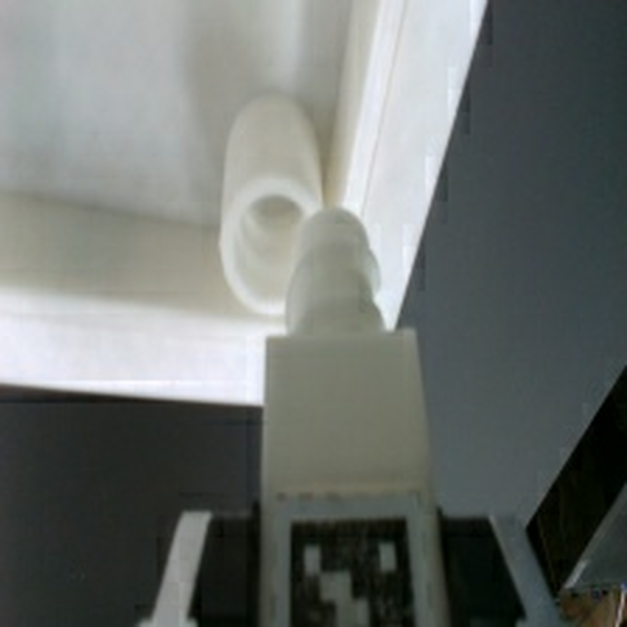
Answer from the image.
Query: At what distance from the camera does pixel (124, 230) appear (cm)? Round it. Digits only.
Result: 16
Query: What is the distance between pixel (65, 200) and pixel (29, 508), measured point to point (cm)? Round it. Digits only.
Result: 13
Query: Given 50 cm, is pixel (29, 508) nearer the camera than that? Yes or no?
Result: yes
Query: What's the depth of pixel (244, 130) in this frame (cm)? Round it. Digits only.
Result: 14
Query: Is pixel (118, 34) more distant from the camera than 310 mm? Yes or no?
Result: no
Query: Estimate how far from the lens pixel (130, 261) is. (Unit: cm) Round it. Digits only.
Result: 15
